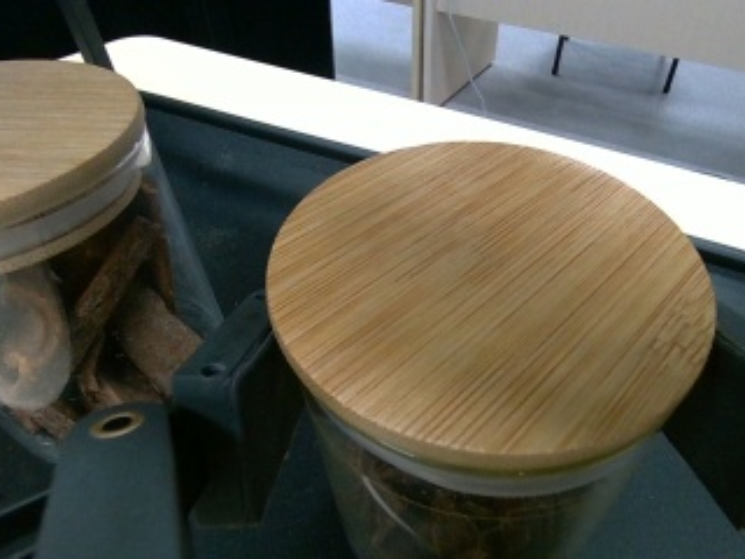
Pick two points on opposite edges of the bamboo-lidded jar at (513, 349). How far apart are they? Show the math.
True size ~ 5.0 cm
Edge pixels: (282, 349), (708, 349)
Size in the image = 708 - 282 = 426 px
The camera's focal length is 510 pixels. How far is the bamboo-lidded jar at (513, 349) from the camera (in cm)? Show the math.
Distance = focal length * true size / size in the image = 510 * 5.0 / 426 = 6.0 cm
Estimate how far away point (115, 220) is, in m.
0.108
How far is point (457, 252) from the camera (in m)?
0.069
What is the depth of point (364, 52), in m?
2.074
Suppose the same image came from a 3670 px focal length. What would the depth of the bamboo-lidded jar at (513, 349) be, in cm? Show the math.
Distance = focal length * true size / size in the image = 3670 * 5.0 / 426 = 43.1 cm
